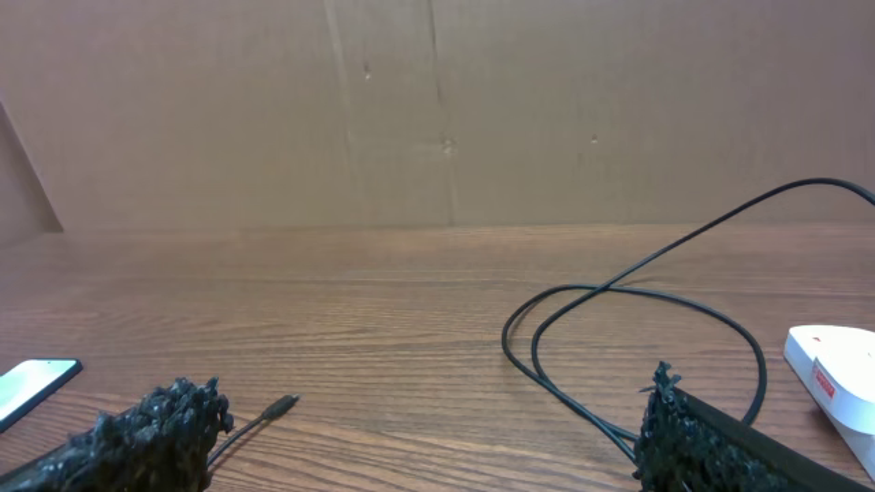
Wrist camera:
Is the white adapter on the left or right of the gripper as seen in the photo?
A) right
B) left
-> A) right
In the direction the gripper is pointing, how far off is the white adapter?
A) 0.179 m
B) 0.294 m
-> A) 0.179 m
